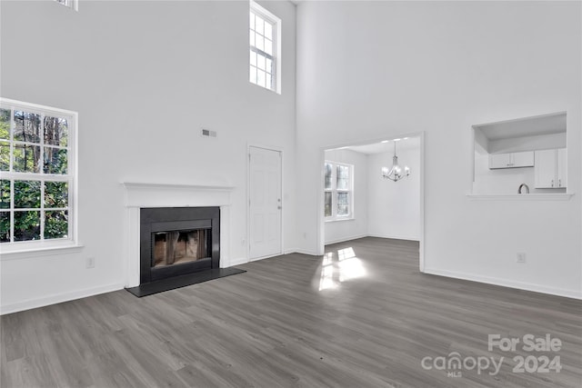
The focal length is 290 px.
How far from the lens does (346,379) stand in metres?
1.87

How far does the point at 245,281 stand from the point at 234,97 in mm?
3101

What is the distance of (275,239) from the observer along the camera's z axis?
5.83 metres

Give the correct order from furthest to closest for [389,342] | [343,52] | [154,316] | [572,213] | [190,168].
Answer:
[343,52] → [190,168] → [572,213] → [154,316] → [389,342]

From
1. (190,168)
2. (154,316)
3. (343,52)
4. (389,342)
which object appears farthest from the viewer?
(343,52)

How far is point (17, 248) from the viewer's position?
10.2 ft

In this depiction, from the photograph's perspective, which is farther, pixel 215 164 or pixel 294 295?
pixel 215 164

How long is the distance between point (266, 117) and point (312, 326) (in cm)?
412

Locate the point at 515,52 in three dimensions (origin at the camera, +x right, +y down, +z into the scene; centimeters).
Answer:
(286, -181, 376)

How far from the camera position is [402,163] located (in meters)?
8.52

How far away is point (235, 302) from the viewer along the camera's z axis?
129 inches

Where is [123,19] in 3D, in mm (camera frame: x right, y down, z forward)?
(-2171, -2259, 3812)

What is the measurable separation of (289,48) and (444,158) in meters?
3.91

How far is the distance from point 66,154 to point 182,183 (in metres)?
1.41

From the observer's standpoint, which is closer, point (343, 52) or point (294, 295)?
point (294, 295)

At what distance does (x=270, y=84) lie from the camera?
6.06 metres

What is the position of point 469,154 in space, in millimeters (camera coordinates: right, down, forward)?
(2492, -545, 4109)

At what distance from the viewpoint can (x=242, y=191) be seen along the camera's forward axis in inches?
205

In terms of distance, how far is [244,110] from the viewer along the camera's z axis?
5.29 m

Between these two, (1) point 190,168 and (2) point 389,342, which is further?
(1) point 190,168

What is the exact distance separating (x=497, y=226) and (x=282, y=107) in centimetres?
424

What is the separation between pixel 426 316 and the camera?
2.85 m

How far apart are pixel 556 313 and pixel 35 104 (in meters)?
5.82
